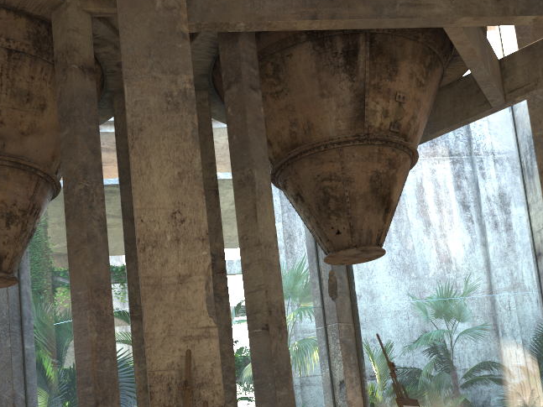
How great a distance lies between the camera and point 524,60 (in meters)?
10.7

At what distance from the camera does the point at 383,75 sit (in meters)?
9.37

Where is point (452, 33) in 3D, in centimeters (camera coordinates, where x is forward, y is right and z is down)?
(893, 205, -189)

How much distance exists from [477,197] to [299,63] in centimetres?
4916

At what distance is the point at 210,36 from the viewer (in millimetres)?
9647

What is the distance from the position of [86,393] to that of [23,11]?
14.3 ft

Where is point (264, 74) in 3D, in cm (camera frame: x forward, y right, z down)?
(957, -9, -155)

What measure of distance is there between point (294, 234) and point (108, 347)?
43.2 metres

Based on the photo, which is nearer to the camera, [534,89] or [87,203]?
[87,203]

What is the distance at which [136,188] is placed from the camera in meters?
6.55

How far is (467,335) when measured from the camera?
51453mm

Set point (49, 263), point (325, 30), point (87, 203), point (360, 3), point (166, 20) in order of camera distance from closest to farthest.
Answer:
point (166, 20), point (87, 203), point (360, 3), point (325, 30), point (49, 263)

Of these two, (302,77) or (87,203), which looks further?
(302,77)

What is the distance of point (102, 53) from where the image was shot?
9.72 m

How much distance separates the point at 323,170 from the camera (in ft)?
31.1

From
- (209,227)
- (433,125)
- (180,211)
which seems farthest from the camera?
(433,125)

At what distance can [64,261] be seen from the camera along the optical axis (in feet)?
164

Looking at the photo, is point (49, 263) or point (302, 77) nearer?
point (302, 77)

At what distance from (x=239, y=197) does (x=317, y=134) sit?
161 cm

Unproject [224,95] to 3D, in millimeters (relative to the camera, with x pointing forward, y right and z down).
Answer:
(8777, -536, -1200)

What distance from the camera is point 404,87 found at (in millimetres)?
9543

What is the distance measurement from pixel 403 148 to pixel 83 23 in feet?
13.4

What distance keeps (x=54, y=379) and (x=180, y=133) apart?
111 ft
